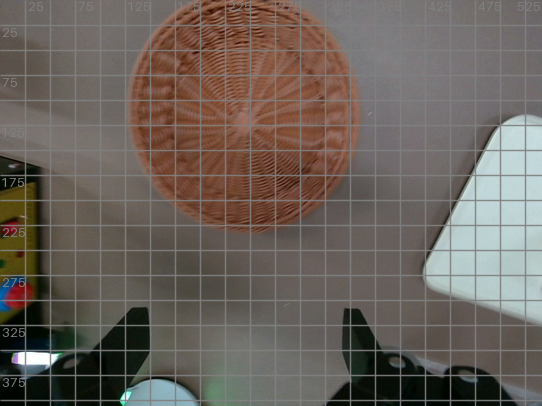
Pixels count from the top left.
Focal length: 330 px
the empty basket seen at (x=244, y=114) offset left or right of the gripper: Left: 3 cm
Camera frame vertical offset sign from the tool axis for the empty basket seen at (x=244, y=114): Up
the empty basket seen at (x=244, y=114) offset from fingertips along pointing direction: 32 cm
